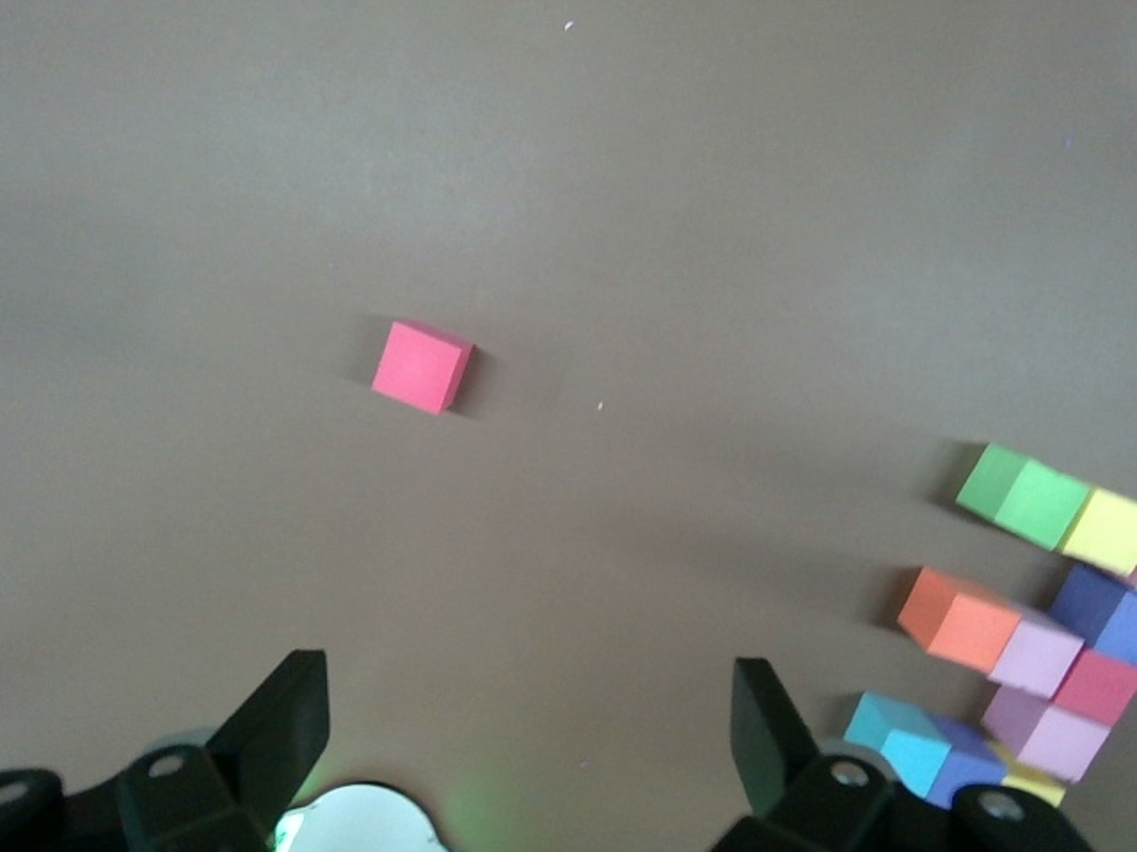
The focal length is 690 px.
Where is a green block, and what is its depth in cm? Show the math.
Location: (1013, 489)
Edge pixels: (1006, 530), (1040, 461)
Size in the image = √((1040 - 1006)² + (530 - 461)²) = 77 px
Actual size ≈ 6.3 cm
Depth = focal length × actual size / size in the image = 690 × 6.3 / 77 = 56.5 cm
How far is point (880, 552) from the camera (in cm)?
64.6
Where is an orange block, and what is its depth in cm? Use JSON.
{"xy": [956, 620], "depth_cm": 59.4}
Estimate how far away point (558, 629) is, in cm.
67.0
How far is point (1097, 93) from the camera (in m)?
0.56
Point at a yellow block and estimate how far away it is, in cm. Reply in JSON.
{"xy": [1098, 540], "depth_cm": 57.5}
